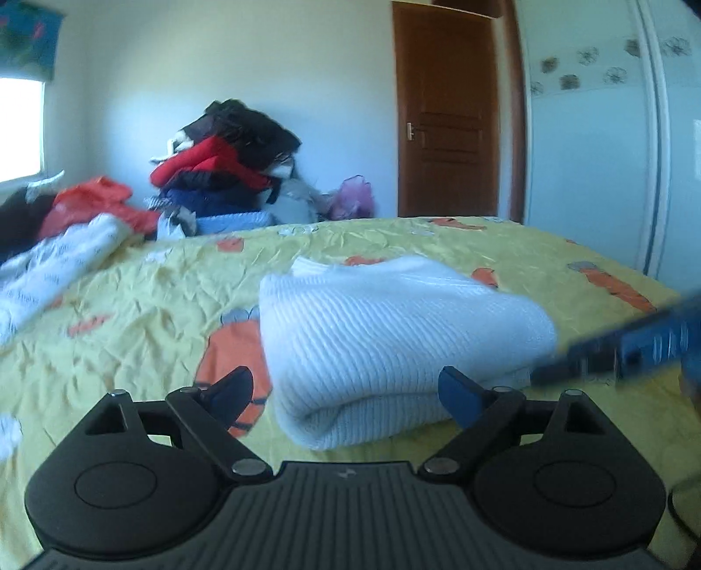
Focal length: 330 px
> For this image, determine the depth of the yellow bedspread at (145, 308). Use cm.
Approximately 39.6 cm.
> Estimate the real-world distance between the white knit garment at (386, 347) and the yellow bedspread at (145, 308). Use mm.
Approximately 360 mm.
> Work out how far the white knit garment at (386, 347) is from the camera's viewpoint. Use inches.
Approximately 7.9 in.
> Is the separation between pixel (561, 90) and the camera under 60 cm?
No.
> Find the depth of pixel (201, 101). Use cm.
Approximately 201.3 cm.
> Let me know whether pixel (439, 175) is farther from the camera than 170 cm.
Yes.
